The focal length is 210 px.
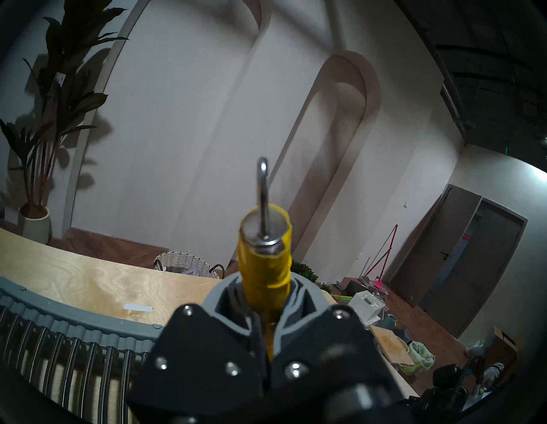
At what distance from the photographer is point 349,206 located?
7.213ft

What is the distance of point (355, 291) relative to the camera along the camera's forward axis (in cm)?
239.1

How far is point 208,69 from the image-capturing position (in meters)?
1.36

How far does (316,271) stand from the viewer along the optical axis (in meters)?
2.40

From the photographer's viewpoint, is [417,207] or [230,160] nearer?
[230,160]

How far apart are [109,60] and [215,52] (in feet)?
2.31

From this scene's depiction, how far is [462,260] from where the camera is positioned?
2939mm

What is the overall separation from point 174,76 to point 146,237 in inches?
49.01

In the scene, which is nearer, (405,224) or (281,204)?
(281,204)

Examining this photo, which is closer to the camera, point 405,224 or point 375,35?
point 375,35

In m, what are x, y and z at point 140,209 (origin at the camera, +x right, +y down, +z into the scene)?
(-0.996, -0.011, 1.546)

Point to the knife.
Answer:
(265, 266)

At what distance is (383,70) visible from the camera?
1.72m

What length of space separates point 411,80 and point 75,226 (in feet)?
11.15

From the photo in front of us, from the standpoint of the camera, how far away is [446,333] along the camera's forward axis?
8.744 feet

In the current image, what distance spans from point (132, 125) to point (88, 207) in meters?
0.70

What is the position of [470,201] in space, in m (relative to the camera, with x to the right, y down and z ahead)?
(3.399, -0.157, 2.958)

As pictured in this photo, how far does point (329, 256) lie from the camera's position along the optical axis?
2.40 meters
